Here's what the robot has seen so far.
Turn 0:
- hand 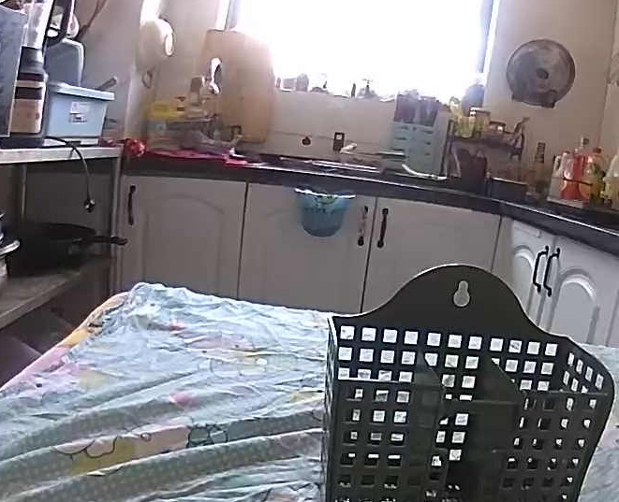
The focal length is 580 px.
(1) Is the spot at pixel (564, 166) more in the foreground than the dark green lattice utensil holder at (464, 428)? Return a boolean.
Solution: False
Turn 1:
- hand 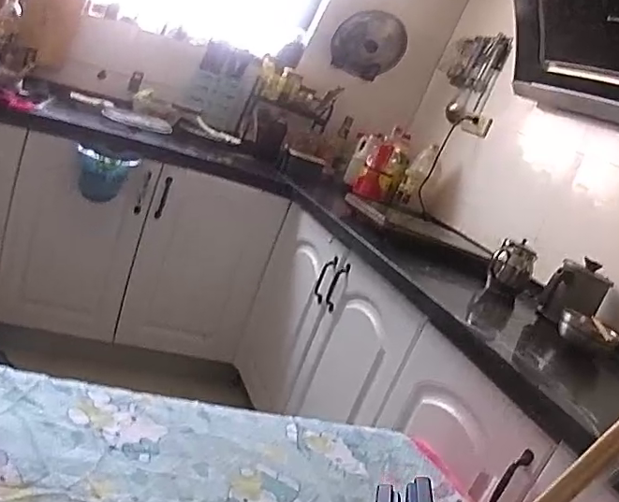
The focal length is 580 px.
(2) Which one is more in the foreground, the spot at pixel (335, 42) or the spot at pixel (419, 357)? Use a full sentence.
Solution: From the camera's viewpoint, the closer of the spot at pixel (335, 42) and the spot at pixel (419, 357) is the spot at pixel (419, 357).
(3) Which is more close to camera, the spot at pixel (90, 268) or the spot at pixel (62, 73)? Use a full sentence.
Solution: Between the spot at pixel (90, 268) and the spot at pixel (62, 73), the one closer to the camera is the spot at pixel (90, 268).
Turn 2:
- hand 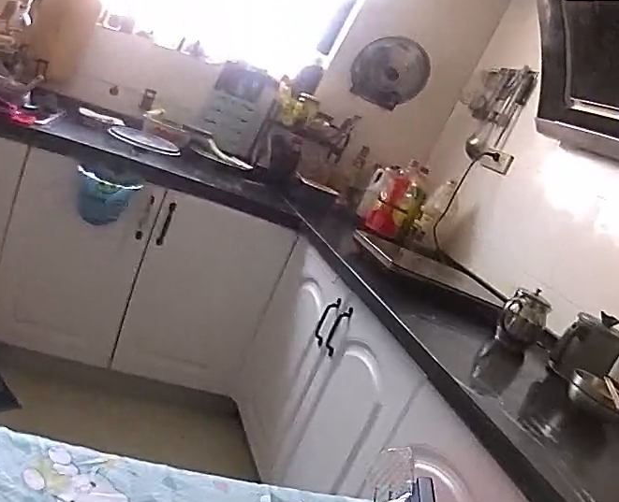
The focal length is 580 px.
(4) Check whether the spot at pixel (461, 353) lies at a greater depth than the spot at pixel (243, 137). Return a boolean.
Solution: False
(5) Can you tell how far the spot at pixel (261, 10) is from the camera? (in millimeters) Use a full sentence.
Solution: The spot at pixel (261, 10) lies at roughly 2028 millimeters from the camera.
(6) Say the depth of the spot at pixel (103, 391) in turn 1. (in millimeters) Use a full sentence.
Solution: In camera coordinates, the spot at pixel (103, 391) in turn 1 has a depth of 650 millimeters.
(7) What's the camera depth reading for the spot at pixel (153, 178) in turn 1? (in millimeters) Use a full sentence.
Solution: The spot at pixel (153, 178) in turn 1 lies at roughly 1579 millimeters from the camera.
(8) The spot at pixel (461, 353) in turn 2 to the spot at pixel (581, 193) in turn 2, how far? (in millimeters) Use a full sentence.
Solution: The actual distance between the spot at pixel (461, 353) in turn 2 and the spot at pixel (581, 193) in turn 2 is close to 777 millimeters.
